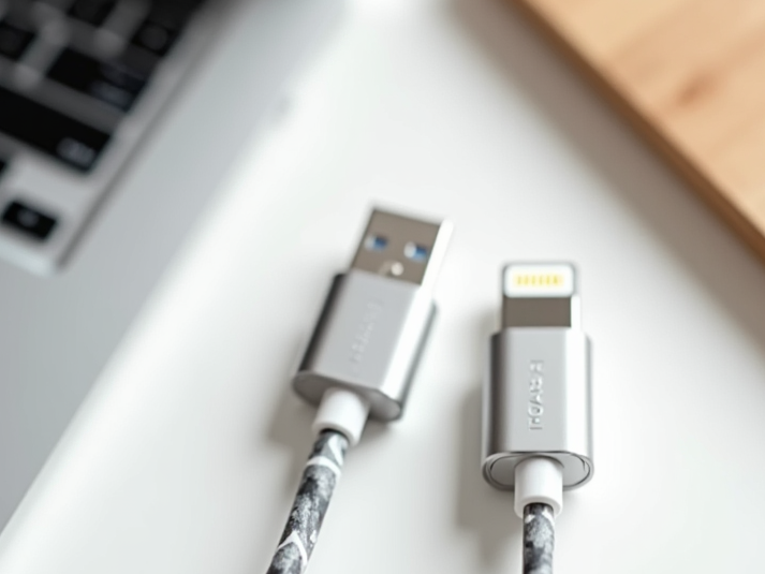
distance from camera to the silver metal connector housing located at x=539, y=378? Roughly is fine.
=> 22cm
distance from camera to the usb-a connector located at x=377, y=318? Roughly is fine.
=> 23cm
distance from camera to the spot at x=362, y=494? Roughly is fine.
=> 23cm
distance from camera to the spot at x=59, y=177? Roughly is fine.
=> 24cm
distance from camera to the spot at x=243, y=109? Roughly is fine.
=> 25cm
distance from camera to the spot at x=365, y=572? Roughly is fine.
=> 22cm
